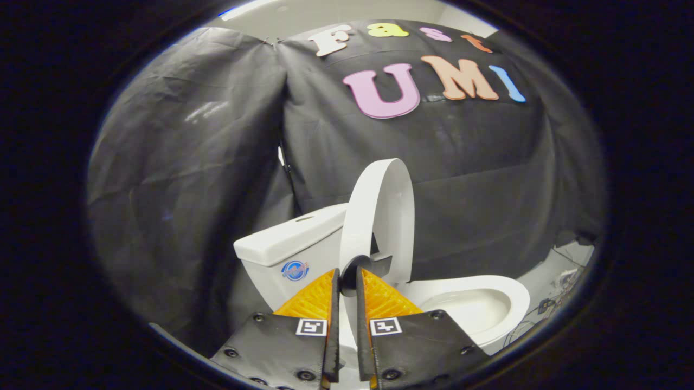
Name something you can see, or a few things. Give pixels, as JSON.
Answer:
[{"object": "raised lid", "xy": [379, 216]}]

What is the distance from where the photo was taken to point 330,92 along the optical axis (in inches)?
24.77

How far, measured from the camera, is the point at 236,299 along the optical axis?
0.349 metres

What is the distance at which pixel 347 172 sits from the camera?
0.686 metres

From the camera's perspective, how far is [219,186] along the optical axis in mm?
383

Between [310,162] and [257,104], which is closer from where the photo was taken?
[257,104]

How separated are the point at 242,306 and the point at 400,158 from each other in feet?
2.576

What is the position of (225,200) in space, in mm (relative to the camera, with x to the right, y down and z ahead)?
(-344, -4, 401)

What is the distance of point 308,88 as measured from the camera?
640 mm

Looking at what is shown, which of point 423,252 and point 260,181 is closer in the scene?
point 260,181

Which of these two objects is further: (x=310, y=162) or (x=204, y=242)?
(x=310, y=162)

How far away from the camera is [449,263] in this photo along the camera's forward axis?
0.676 metres

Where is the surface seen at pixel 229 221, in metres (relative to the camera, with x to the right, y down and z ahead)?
(-0.339, 0.061, 0.408)

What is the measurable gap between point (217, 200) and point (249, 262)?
24.1 centimetres

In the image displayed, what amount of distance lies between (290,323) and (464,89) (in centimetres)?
91.0

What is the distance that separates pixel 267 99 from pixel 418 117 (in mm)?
602

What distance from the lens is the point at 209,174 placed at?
1.153 ft

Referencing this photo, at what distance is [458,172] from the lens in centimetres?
60.1
